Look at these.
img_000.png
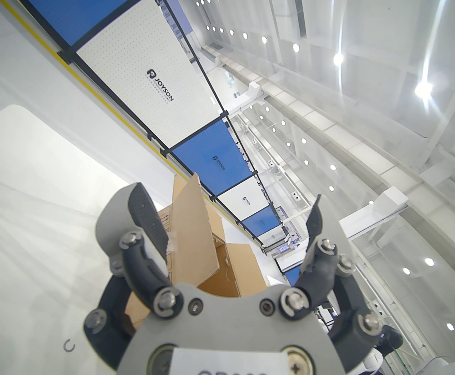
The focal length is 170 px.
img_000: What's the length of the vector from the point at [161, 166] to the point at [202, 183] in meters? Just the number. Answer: 1.09
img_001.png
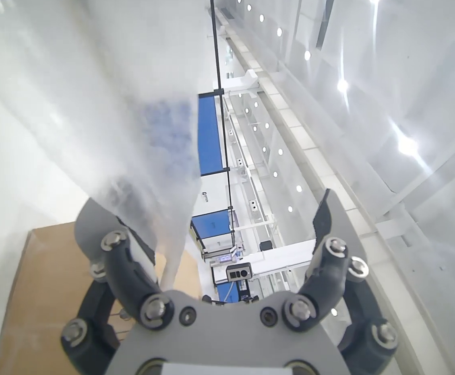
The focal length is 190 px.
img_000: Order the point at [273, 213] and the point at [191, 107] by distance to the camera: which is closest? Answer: point at [191, 107]
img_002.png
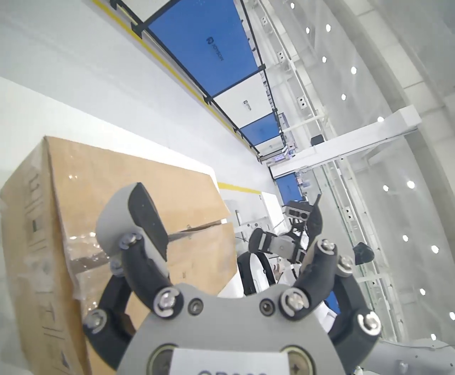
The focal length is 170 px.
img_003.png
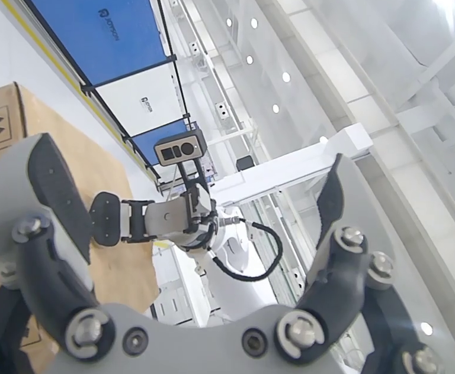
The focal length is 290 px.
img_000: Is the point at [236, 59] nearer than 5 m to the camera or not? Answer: No.
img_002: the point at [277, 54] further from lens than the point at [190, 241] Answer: Yes.
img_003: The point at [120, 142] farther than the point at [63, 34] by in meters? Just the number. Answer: 1.90
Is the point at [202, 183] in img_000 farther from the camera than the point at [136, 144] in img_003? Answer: No.
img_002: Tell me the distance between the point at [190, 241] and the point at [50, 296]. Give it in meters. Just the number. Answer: 0.18
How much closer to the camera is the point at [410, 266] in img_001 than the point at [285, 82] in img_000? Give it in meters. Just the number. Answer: 4.80
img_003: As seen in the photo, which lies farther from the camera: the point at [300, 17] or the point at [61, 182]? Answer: point at [300, 17]
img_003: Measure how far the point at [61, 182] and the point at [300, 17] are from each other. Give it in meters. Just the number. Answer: 6.14
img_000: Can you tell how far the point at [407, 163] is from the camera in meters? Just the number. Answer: 6.56
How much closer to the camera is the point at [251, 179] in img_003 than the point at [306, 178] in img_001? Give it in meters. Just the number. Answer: 2.97
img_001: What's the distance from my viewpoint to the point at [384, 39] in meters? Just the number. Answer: 4.36
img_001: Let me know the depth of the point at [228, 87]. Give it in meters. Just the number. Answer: 8.62
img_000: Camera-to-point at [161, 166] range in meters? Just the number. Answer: 2.42
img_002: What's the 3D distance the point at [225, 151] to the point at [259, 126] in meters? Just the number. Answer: 1.79
